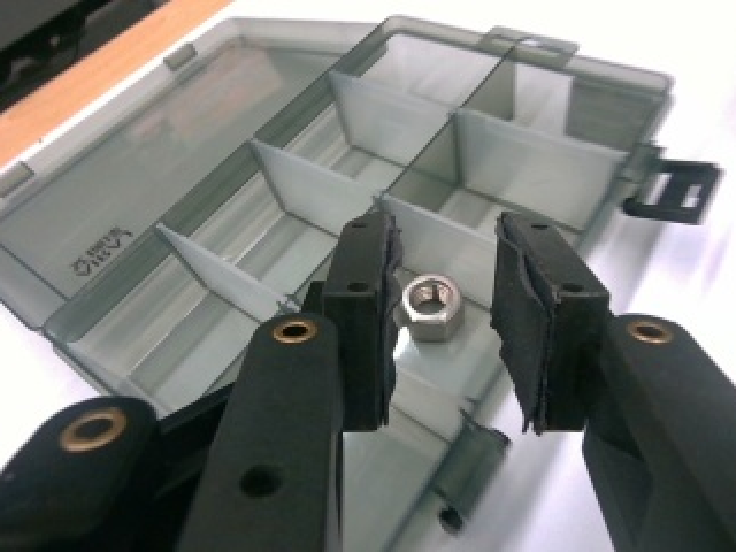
sensor-to-steel nut seen at x=431, y=307 distance (centimetres): 18.0
Euclidean distance the steel nut seen at x=431, y=307 to the spot at x=606, y=412 (centimetres): 10.8
the spot at x=629, y=330 observed depth (centimetres): 7.3
